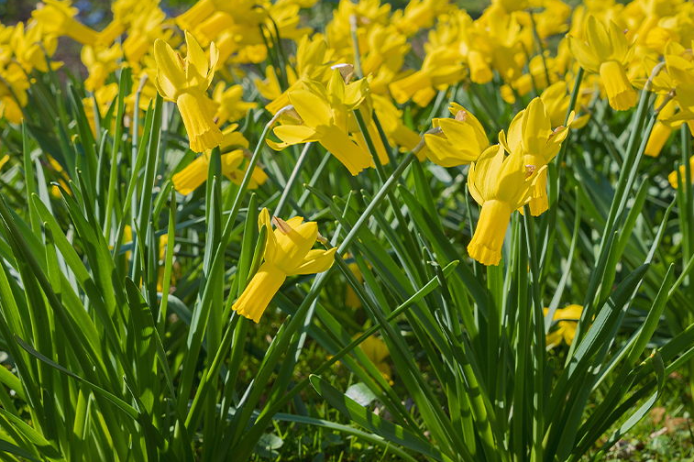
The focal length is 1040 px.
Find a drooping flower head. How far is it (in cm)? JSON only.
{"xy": [281, 261], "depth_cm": 57.1}
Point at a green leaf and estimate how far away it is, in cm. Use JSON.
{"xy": [375, 421], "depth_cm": 70.0}
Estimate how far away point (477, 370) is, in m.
0.68
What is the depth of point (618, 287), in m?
0.70
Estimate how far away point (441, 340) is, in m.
0.68
